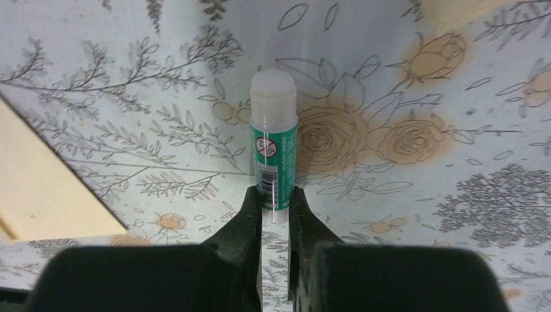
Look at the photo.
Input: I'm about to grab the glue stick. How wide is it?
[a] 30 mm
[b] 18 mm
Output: [b]
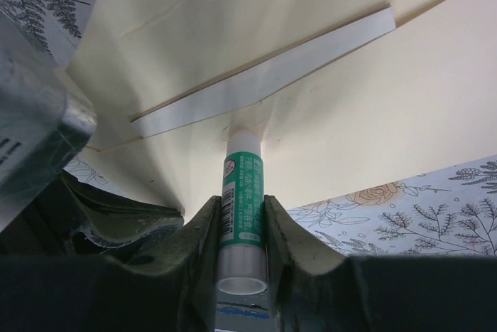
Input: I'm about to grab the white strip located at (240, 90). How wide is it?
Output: 15 mm
